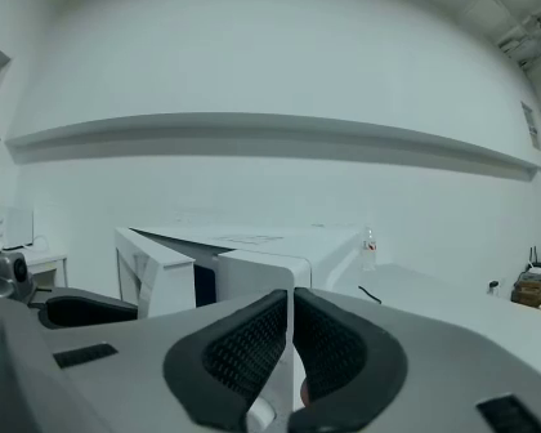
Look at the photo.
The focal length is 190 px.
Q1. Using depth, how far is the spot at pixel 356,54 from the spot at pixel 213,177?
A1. About 1024 mm.

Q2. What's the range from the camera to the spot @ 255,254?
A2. About 170 mm.

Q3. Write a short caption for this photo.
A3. Robot gripper in a white room

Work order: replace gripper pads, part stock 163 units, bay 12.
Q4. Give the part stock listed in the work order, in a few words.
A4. 163 units

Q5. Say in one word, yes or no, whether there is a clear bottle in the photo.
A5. Yes

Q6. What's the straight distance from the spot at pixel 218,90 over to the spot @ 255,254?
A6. About 871 mm.

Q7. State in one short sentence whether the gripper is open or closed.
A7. The gripper is closed, with its finger tips together.

